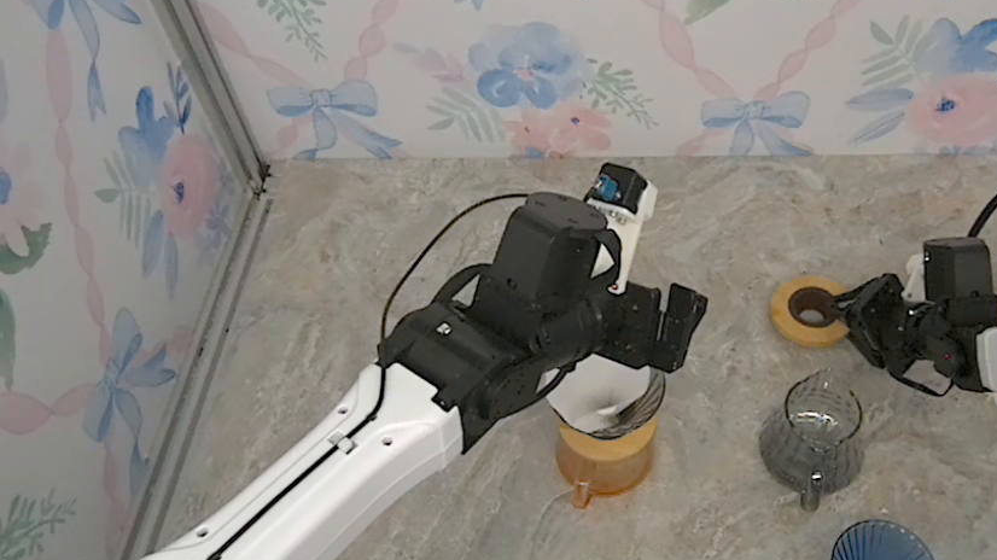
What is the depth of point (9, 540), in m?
0.776
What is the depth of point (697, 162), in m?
1.244
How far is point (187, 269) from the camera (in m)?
1.112
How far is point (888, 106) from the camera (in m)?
1.204
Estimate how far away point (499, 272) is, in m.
0.579
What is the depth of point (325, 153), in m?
1.245
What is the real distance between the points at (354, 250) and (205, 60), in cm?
28.8
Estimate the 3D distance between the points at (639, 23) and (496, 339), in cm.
63.8
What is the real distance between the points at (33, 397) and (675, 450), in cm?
61.0
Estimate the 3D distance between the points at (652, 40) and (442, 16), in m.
0.256
